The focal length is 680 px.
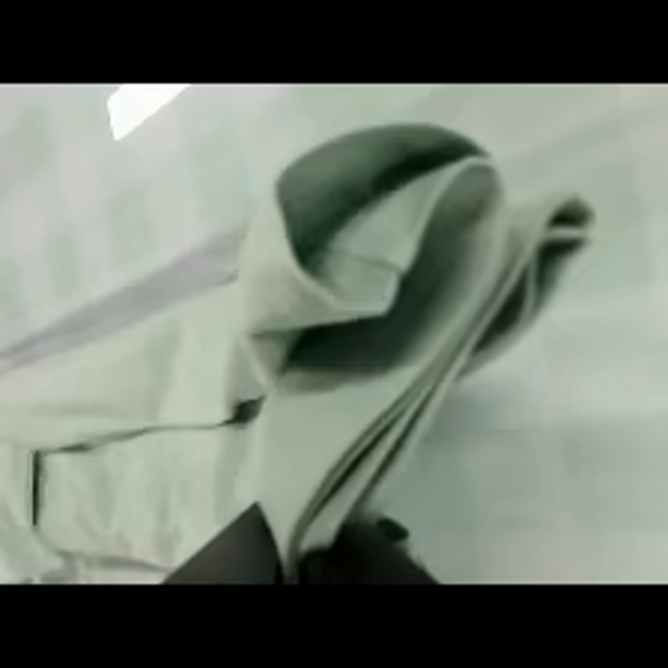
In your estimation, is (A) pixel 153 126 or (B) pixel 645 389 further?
(A) pixel 153 126

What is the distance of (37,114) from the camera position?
43.5 cm

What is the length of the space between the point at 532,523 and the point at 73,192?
32.3cm

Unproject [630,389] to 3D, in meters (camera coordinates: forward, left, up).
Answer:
(0.223, -0.111, -0.006)

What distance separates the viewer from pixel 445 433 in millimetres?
272

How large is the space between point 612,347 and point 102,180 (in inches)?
11.55

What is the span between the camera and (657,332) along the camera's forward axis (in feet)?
0.702

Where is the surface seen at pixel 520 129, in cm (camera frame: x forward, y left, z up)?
(22.9, -7.7, 8.1)

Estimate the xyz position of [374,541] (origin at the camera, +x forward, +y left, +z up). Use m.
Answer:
(0.153, -0.019, -0.038)

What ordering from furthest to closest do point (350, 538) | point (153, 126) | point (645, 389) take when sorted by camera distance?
point (153, 126) → point (645, 389) → point (350, 538)

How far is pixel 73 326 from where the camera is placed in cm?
44.0

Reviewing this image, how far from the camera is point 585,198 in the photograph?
219 mm

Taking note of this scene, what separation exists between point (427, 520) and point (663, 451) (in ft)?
0.319

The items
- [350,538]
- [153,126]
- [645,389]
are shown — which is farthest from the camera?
[153,126]

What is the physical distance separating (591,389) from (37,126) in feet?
1.219

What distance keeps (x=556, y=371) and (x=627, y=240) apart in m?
0.049

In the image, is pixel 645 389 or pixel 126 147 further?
pixel 126 147

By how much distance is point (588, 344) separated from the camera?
0.229 m

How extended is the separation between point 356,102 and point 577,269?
0.109 meters

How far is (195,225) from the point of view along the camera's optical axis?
347 mm

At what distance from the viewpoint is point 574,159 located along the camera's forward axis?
8.62 inches

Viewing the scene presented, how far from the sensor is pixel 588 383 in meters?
0.231

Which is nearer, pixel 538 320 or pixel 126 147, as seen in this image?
pixel 538 320
